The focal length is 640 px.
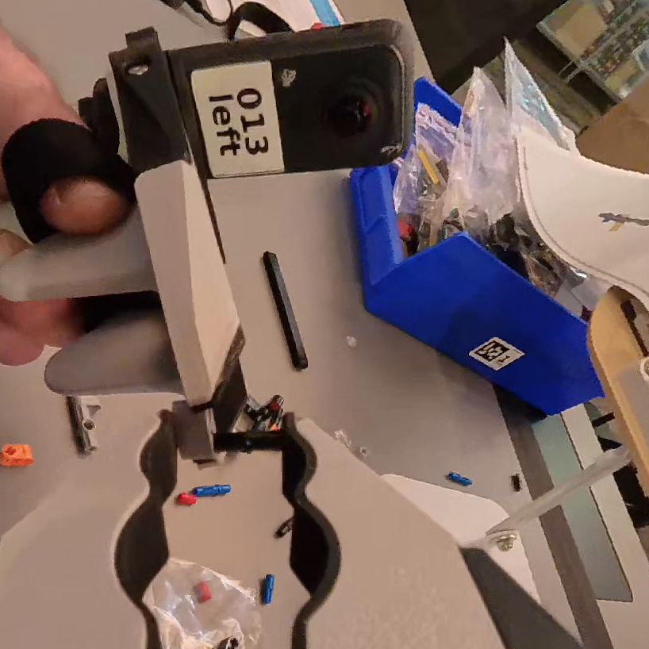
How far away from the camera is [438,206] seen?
0.595 m

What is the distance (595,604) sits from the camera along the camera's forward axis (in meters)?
0.548

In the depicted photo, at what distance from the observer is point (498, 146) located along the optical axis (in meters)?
0.575

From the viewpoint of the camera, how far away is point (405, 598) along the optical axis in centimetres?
8.1

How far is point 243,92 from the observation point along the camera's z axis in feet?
0.844

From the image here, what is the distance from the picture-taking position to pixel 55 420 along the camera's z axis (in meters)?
0.304

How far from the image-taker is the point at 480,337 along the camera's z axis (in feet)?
1.970

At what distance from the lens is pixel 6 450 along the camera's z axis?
0.270 metres
